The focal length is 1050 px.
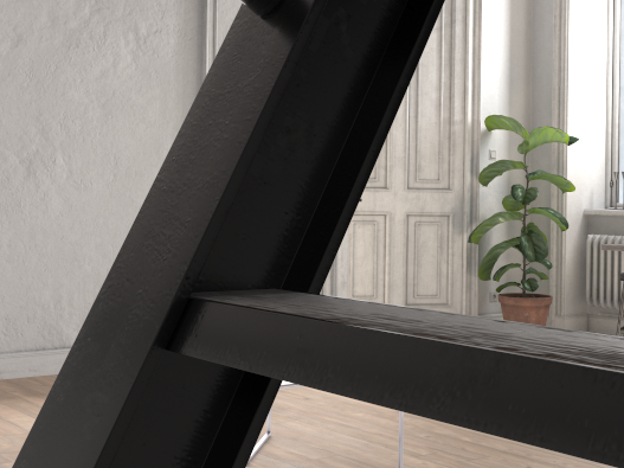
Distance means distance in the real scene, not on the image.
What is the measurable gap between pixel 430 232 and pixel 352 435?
3.44 m

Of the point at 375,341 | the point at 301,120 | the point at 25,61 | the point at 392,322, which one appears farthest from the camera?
the point at 25,61

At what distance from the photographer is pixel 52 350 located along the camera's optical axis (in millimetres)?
5888

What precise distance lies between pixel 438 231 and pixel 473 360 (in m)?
7.46

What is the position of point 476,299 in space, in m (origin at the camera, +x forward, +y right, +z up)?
(7.83, 1.23, -0.48)

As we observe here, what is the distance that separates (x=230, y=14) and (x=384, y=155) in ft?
5.72

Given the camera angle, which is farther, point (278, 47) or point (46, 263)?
point (46, 263)

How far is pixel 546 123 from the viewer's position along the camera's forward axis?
806 cm

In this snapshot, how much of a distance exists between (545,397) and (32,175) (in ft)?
18.7

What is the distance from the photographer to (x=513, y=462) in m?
4.08

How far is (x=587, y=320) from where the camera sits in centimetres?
809

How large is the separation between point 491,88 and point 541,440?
25.6ft

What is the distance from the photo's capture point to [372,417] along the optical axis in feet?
16.0

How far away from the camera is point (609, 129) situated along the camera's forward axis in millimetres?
8151

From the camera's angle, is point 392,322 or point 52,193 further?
point 52,193

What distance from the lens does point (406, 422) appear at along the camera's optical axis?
15.7 ft

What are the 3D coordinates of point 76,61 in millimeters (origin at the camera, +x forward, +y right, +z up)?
(5911, -1329, 977)

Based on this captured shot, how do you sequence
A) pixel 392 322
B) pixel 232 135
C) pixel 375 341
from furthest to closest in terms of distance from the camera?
pixel 232 135 > pixel 392 322 > pixel 375 341

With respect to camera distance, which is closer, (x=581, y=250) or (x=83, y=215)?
(x=83, y=215)

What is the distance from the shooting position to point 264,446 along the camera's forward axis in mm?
4303

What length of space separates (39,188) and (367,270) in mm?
2703

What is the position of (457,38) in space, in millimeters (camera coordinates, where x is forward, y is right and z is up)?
(7731, 1084, 1453)

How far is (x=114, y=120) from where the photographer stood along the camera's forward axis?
6.07m
